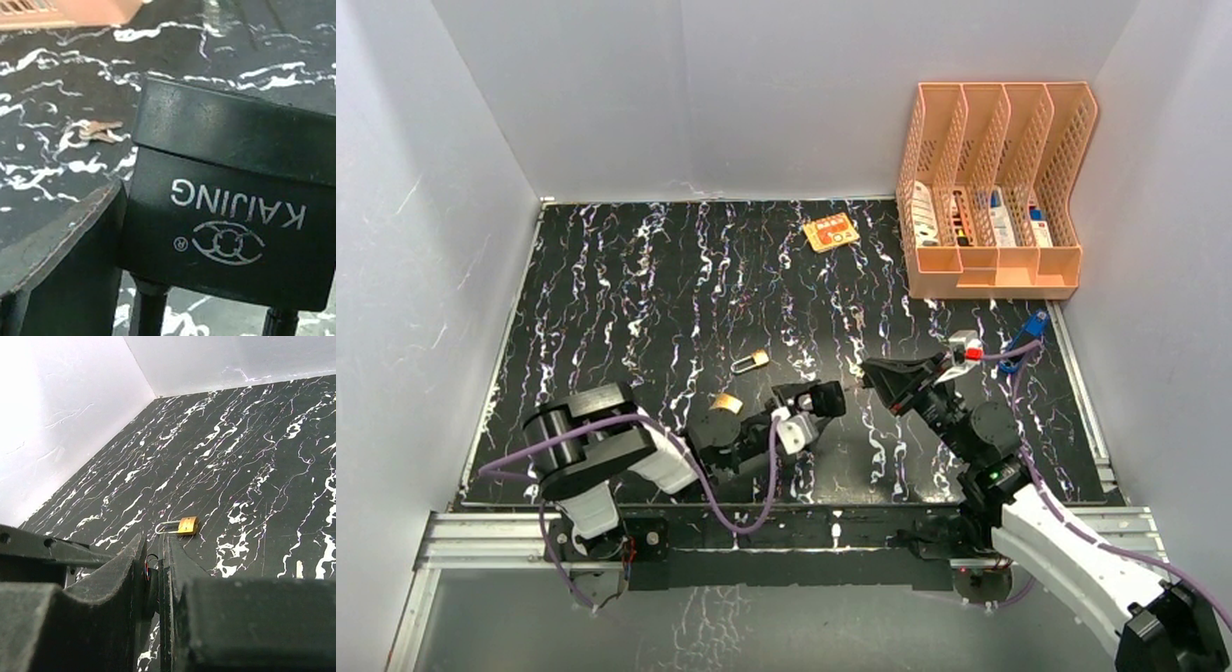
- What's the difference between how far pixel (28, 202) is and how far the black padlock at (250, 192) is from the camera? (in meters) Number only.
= 0.273
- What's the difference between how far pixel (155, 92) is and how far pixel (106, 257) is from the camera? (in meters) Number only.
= 0.025
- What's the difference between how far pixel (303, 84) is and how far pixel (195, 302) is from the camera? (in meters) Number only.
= 0.045
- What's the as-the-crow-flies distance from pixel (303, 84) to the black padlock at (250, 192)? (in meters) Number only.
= 0.212
